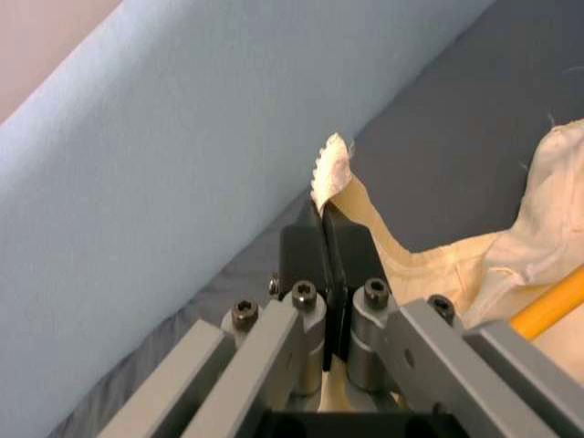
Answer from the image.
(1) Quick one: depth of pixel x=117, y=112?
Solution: approximately 44.2 cm
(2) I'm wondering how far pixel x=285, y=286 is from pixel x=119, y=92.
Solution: approximately 44.5 cm
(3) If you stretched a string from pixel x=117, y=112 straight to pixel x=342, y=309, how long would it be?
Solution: approximately 46.4 cm
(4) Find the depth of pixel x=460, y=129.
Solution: approximately 50.2 cm
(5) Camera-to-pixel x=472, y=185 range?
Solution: approximately 44.3 cm
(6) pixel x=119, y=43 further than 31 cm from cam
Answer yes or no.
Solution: yes
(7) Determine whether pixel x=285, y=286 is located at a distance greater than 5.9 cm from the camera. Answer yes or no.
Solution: yes
